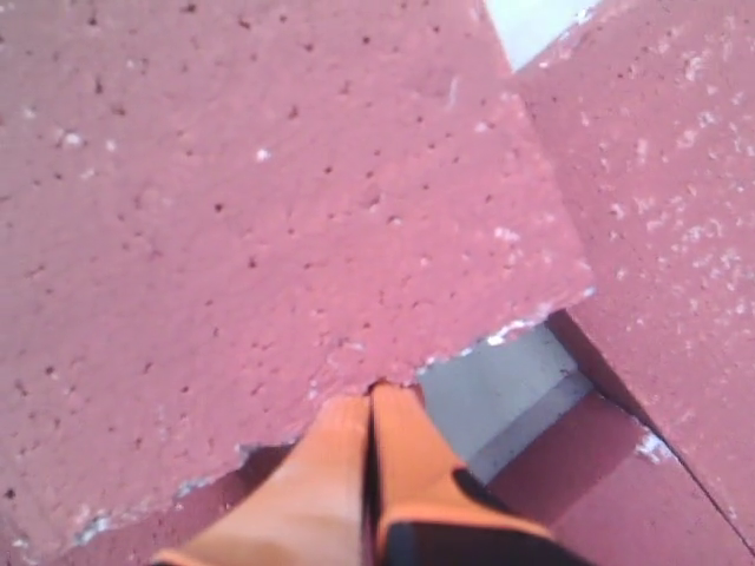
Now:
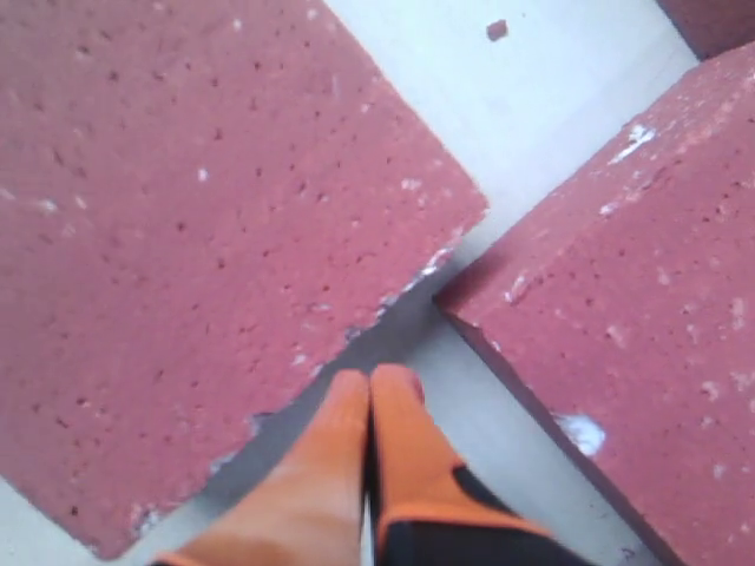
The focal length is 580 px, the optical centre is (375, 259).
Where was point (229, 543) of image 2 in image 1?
on the gripper
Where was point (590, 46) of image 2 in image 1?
out of view
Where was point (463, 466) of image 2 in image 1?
on the gripper
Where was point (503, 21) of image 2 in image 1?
out of view
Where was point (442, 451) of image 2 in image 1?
on the gripper
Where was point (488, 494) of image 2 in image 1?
on the gripper
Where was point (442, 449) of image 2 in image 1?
on the gripper
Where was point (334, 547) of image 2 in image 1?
on the gripper
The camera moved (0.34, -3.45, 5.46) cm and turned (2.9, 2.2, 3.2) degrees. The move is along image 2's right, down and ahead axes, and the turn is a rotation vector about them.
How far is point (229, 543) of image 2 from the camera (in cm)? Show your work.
In image 1: it moves with the camera, so can't triangulate
Estimated depth: about 6.1 cm
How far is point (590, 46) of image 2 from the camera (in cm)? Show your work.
In image 1: out of view, so can't triangulate
Estimated depth: about 19.0 cm
